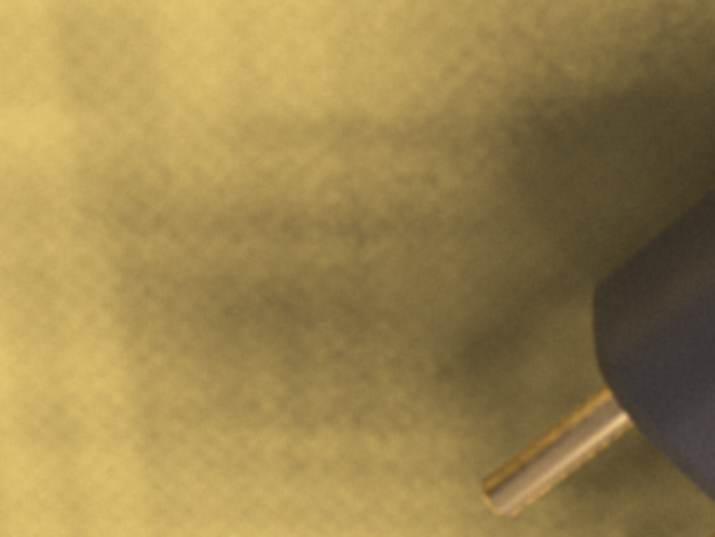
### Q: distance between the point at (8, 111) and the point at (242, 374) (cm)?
3.3 cm

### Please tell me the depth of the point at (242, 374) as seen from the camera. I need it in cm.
13.7 cm

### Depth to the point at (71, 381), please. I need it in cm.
13.9 cm

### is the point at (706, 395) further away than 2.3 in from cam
Yes

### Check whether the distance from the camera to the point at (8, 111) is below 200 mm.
Yes

